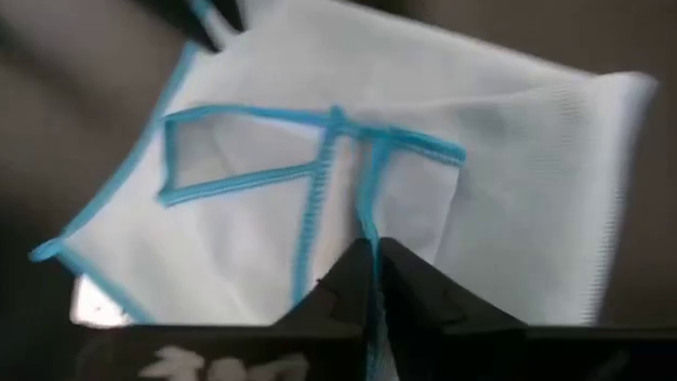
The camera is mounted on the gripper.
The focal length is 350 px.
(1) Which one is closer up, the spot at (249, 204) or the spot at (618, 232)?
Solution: The spot at (618, 232) is in front.
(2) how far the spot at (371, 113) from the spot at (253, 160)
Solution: About 2.4 inches.
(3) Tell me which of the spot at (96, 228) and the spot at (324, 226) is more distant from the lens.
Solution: I'd go with the spot at (96, 228).
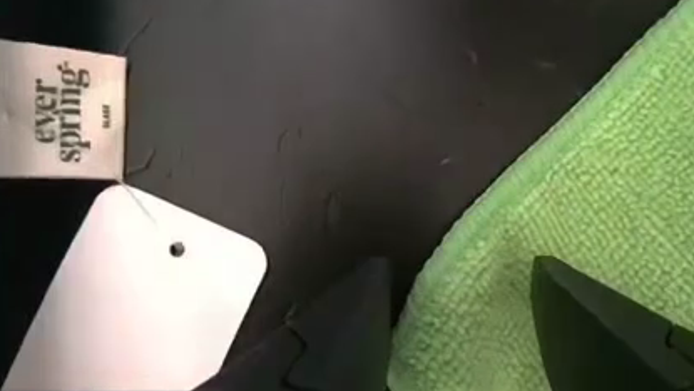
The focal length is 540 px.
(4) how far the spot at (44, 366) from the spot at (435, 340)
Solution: About 3.0 inches.
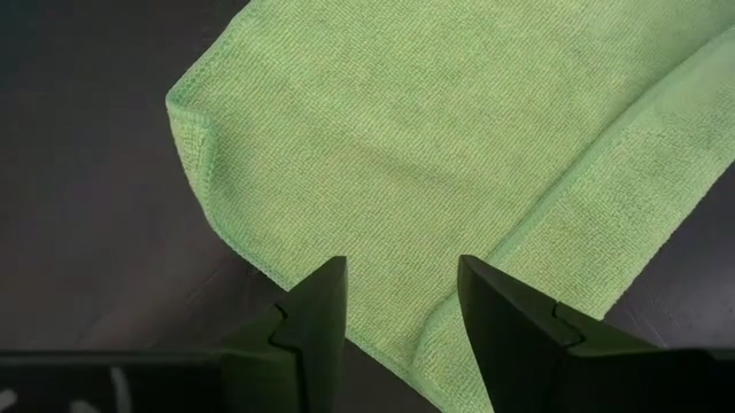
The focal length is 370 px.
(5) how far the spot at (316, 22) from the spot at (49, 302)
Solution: About 7.1 inches.
